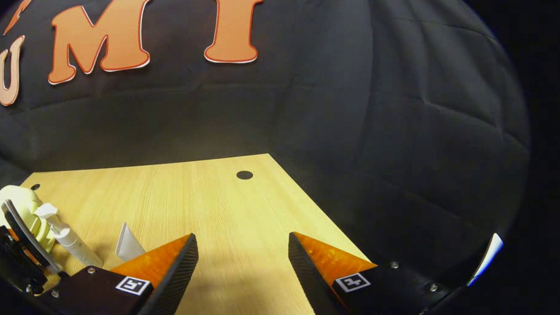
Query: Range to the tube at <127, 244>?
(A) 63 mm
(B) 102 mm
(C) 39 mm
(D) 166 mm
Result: D
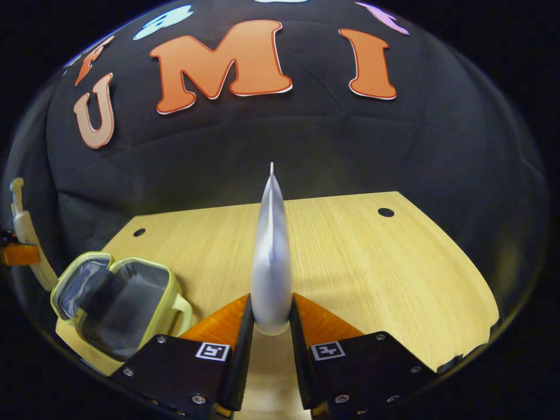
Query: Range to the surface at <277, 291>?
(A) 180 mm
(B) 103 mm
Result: B
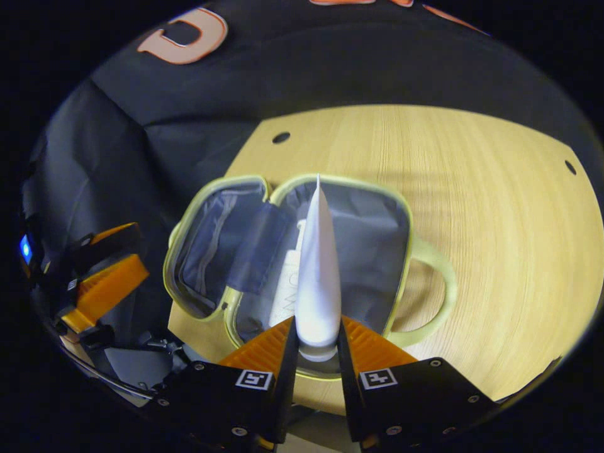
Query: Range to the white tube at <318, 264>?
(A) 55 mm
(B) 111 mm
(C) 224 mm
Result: B
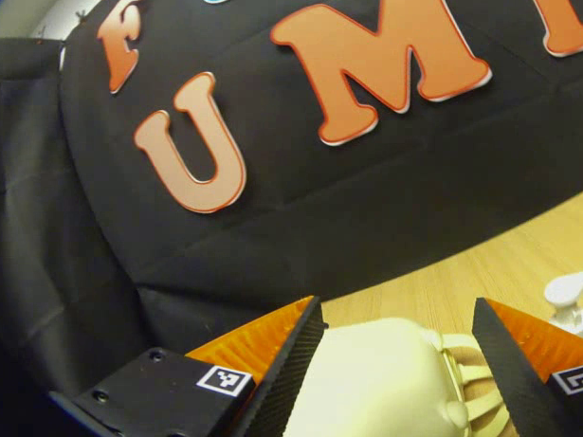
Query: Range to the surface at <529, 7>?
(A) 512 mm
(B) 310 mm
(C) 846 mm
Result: B
